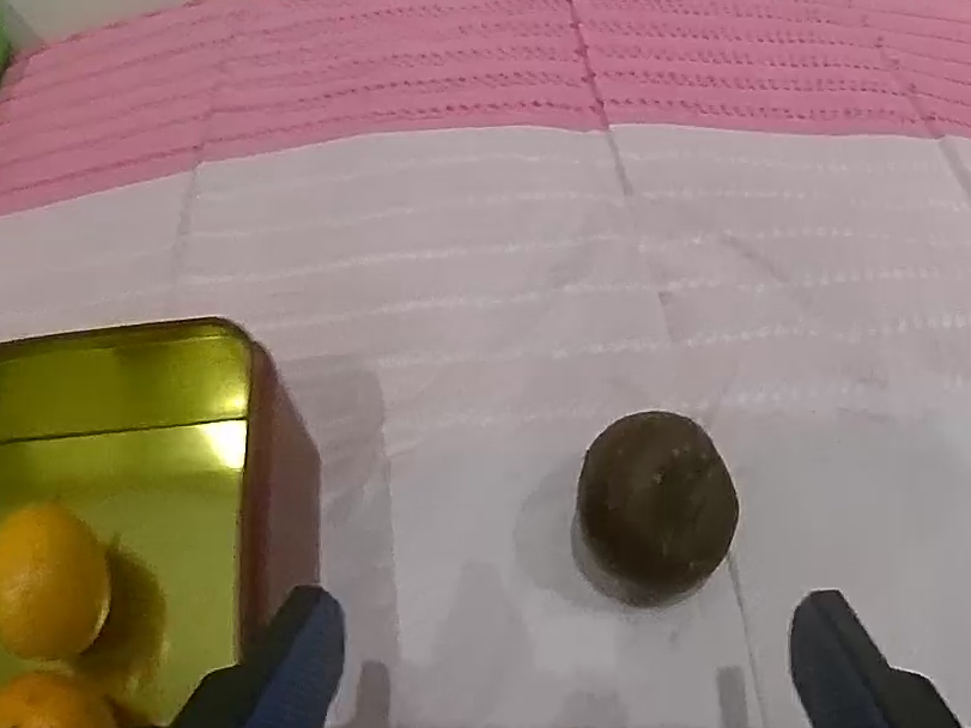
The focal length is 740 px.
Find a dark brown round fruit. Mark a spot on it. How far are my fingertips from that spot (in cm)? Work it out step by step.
Where the fingertips would meet: at (563, 593), depth ≈ 13.1 cm
Dark brown round fruit: at (655, 509), depth ≈ 15.6 cm
Forward = object depth − fingertip depth = 15.6 − 13.1 = 2.5 cm
Right of the fingertips ≈ 2.0 cm
Down from the fingertips ≈ -1.2 cm
Distance = √(forward² + right² + down²) = √(2.5² + 2.0² + (-1.2)²) = 3.4 cm
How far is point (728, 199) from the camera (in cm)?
24.1
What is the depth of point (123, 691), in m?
0.15
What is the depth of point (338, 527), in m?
0.18
